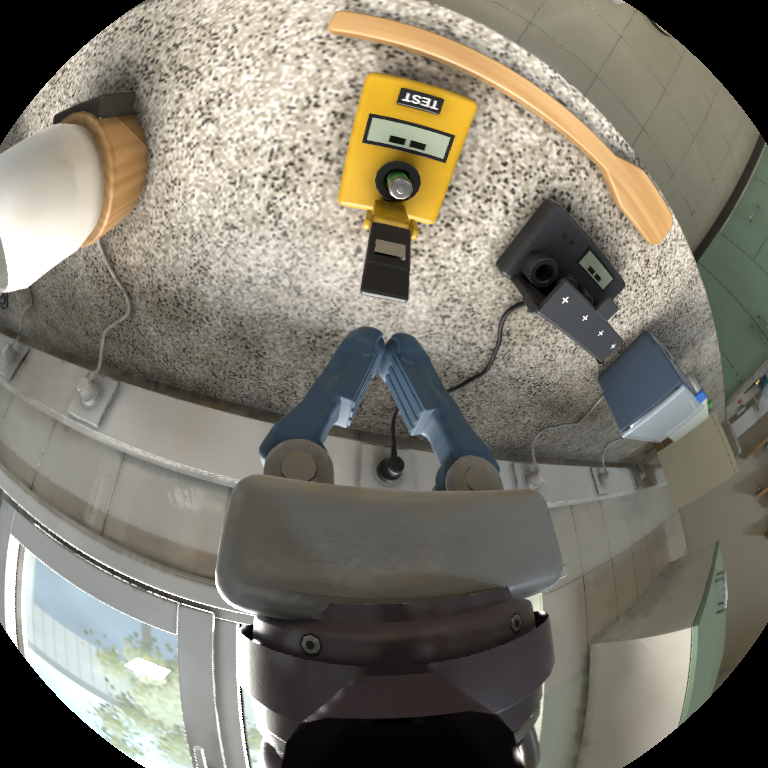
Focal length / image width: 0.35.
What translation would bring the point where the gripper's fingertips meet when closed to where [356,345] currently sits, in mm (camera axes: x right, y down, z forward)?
(-9, 1, -19)

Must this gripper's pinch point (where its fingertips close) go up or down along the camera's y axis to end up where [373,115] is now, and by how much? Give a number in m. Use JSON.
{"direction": "up", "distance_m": 0.163}

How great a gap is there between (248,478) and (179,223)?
28.5 centimetres

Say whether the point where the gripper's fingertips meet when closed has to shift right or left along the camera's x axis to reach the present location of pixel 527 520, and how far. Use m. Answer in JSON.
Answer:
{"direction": "right", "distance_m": 0.033}

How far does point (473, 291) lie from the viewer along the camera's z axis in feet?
0.863

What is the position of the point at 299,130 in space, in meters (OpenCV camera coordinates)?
(-0.065, -0.195, 0.138)

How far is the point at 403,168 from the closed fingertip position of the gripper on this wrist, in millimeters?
127

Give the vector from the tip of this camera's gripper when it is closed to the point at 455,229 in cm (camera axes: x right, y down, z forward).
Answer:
(6.5, -12.2, 8.9)

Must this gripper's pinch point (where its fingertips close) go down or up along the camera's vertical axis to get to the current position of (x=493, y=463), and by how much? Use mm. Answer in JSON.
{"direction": "down", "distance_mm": 42}

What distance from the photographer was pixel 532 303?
7.34 inches

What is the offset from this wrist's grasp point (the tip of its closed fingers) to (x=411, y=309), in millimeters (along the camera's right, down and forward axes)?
(31, -64, 161)

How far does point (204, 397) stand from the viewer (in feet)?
1.365

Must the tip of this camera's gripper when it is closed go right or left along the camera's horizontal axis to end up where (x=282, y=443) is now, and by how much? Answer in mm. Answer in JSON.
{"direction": "left", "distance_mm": 25}

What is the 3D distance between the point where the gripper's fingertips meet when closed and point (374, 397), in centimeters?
28.8

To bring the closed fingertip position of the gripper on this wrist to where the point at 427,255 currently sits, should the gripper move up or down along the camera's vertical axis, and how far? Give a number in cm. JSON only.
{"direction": "up", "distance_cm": 10.4}

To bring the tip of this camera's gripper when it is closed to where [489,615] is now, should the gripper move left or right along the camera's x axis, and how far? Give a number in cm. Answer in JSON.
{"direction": "right", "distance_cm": 1.8}

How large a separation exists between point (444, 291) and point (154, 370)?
1.533 ft

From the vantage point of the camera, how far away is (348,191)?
0.166m

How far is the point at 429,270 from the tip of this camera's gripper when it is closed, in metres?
0.162

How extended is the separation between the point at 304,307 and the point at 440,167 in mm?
195
